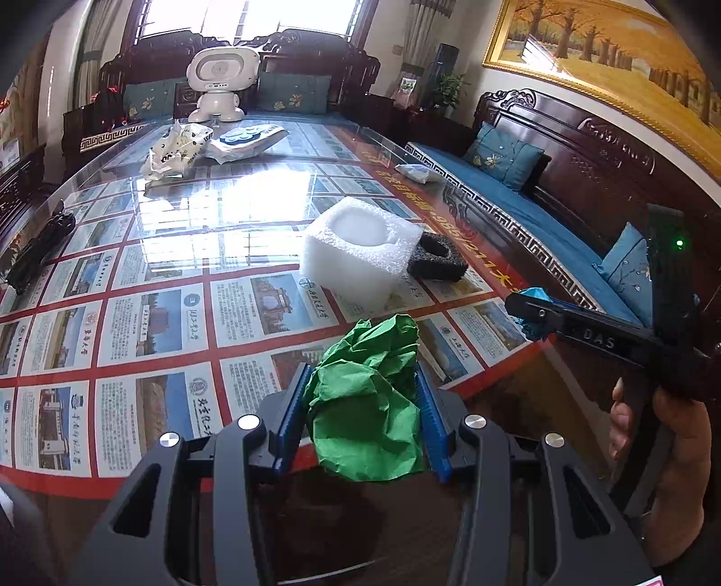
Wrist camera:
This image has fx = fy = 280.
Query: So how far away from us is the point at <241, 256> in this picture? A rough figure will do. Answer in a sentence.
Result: The estimated depth of the point at <241, 256> from the camera is 0.25 meters.
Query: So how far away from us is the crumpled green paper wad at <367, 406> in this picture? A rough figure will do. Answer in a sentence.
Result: The estimated depth of the crumpled green paper wad at <367, 406> from the camera is 0.10 meters.
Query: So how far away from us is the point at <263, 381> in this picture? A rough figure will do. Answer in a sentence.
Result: The estimated depth of the point at <263, 381> from the camera is 0.17 meters.
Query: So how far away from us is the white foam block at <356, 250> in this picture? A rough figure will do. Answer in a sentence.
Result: The estimated depth of the white foam block at <356, 250> from the camera is 0.21 meters.
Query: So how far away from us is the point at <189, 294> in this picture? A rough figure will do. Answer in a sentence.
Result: The estimated depth of the point at <189, 294> from the camera is 0.20 meters.
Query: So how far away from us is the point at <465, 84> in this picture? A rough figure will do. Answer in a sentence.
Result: The estimated depth of the point at <465, 84> from the camera is 1.62 meters.
